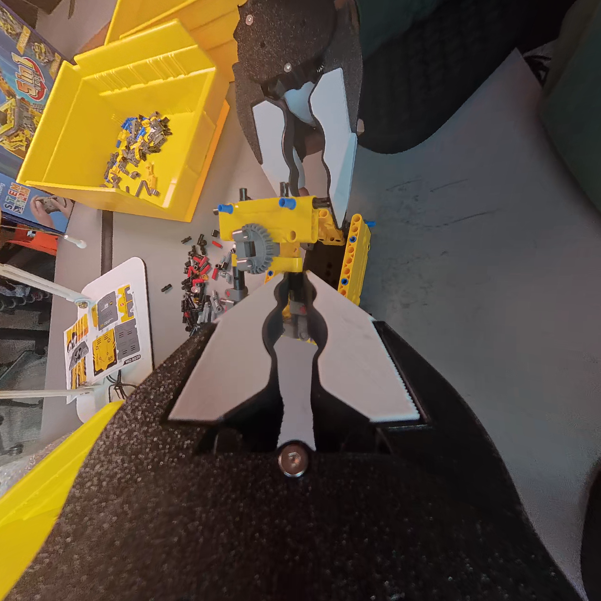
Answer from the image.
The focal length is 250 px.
**What distance separates the spot at 433,281 from the camera, in inches? Just the number.**
8.9

**Tell me how far it is between the spot at 84,452 and the spot at 81,238. Answer in inches. Just the number.**
16.3

**Please report how much more distance separates the camera from the spot at 81,238 than from the spot at 362,420. Answer in inches. Just the number.**
16.6

**Is the spot at 84,452 nearer the camera than the spot at 332,29 is?**
No.

**Camera-to-spot at 159,532 range, in inches? Just the number.**
1.7

**Estimate the distance that separates the spot at 362,420 and the spot at 159,532. Answer in inches. Just the number.**
1.8

**What's the distance from my viewpoint to the spot at 233,358, in inches? Just the number.**
3.2

